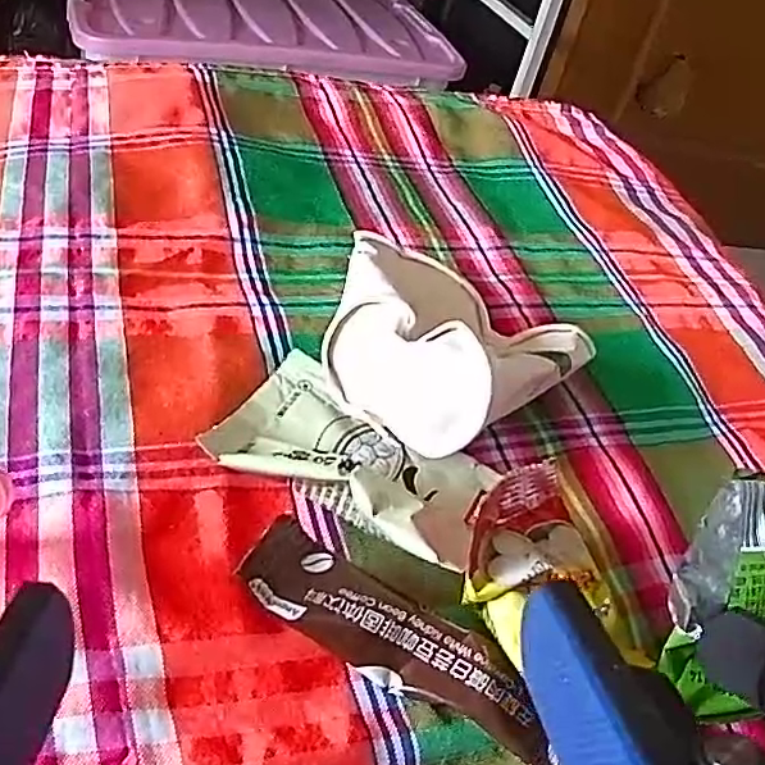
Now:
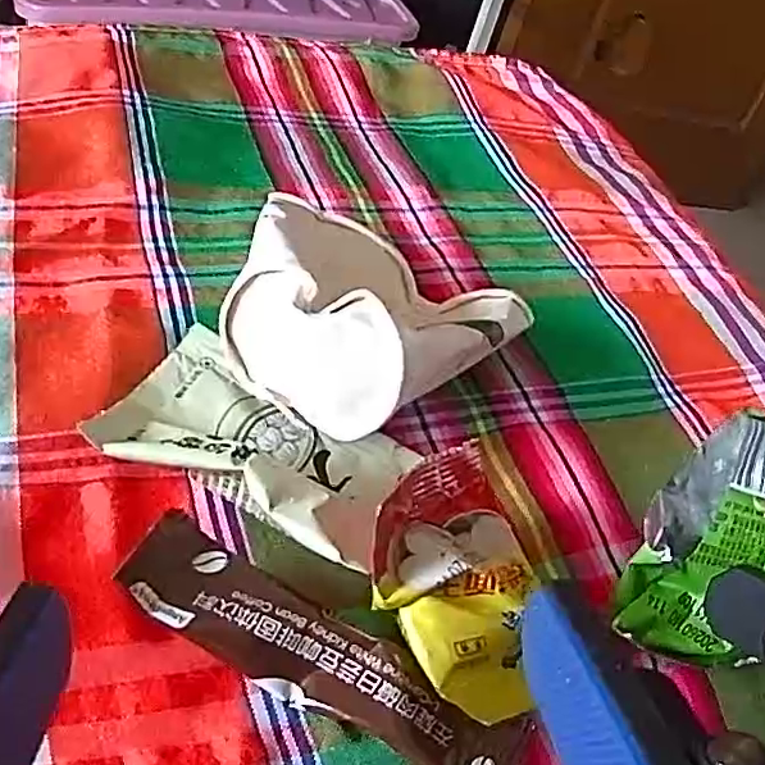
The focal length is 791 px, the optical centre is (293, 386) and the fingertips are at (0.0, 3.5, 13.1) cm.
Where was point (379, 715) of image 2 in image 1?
[470, 698]
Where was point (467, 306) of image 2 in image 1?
[535, 339]
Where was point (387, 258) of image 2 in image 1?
[463, 292]
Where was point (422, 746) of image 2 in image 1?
[507, 726]
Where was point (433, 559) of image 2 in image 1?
[518, 560]
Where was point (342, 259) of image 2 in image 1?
[436, 292]
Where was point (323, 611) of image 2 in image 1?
[420, 606]
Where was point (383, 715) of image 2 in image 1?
[474, 698]
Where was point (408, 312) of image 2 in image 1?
[489, 341]
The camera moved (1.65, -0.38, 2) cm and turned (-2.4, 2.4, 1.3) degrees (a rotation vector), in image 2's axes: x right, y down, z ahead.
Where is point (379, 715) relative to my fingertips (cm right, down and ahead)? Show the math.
In image 1: (470, 698)
Lens distortion: too large to triangulate
Depth ≈ 14.4 cm
Right of the camera ≈ 1.7 cm
Down from the camera ≈ 6.4 cm
Offset = (right, down, depth) − fingertips = (1.7, 6.4, 14.4) − (0.0, 3.5, 13.1) = (1.7, 2.9, 1.3) cm
Between the fingers? no
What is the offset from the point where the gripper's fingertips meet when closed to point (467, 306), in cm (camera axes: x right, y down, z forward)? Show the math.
In image 1: (535, 339)
Lens distortion: too large to triangulate
Depth ≈ 23.2 cm
Right of the camera = (x − centre x) × depth ÷ focal length = (467 − 293) × 23.2 ÷ 791 = 5.1 cm
Down from the camera = (y − centre y) × depth ÷ focal length = (306 − 386) × 23.2 ÷ 791 = -2.3 cm
Offset = (right, down, depth) − fingertips = (5.1, -2.3, 23.2) − (0.0, 3.5, 13.1) = (5.1, -5.8, 10.1) cm
Between the fingers? no
